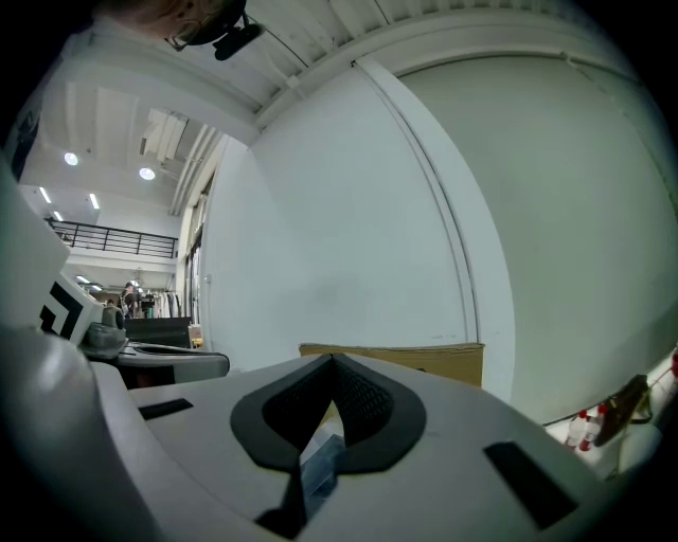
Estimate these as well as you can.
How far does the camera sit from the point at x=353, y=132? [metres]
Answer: 0.596 m.
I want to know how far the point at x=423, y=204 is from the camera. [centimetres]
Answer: 43.3 cm.
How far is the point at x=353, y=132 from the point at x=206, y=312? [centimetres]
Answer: 192.1 cm.
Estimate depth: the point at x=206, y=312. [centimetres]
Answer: 133.5 cm.
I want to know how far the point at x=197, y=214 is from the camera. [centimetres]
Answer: 379.3 cm.
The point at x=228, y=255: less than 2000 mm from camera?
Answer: Yes.
